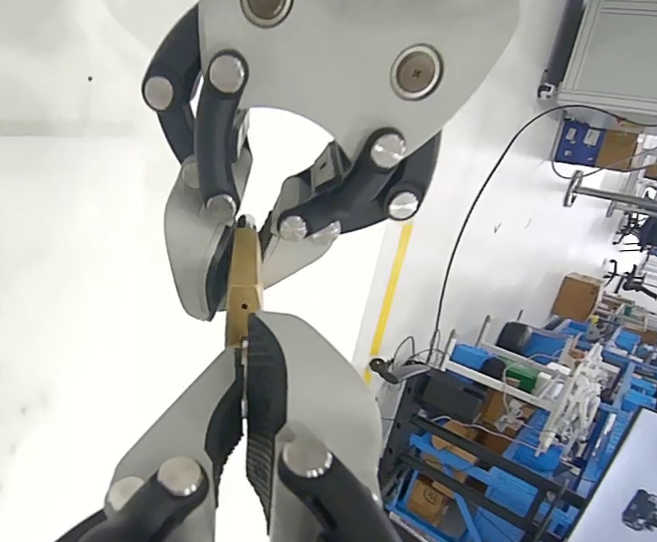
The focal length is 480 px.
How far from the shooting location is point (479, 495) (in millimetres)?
2488

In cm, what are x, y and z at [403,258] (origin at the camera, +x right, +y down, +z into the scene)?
(36.1, -5.7, 243.4)

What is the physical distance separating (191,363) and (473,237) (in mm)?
2944

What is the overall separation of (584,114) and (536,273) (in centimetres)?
159.8

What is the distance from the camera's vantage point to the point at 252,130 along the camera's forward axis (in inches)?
13.66

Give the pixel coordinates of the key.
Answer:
(244, 408)

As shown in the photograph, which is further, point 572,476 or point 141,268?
point 572,476

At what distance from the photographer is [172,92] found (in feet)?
0.401

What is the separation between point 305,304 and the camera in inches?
18.64

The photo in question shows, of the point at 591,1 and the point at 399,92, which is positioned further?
the point at 591,1

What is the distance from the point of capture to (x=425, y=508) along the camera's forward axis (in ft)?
9.676

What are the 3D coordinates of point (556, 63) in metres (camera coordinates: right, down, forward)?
(1.332, -1.213, 3.262)

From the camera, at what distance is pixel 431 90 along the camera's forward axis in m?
0.122

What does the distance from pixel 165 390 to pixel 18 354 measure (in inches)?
5.17

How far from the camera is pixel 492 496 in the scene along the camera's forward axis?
9.048ft

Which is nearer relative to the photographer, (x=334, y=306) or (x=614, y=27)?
(x=334, y=306)

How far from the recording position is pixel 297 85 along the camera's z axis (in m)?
0.118

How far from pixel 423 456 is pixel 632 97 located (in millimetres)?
2300
